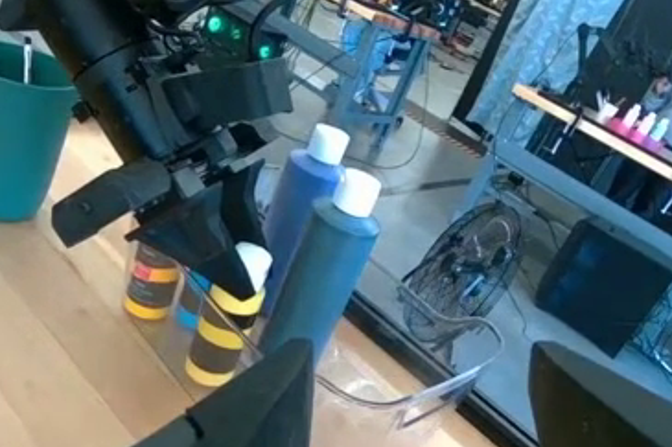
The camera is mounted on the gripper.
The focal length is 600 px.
### Which horizontal direction in the camera image points from the blue bottle near (336,243) toward the teal cup: left or right?
(1) right (2) left
2

### Is a small leftward camera yaw a good way to centre the teal cup?
(1) no (2) yes
2

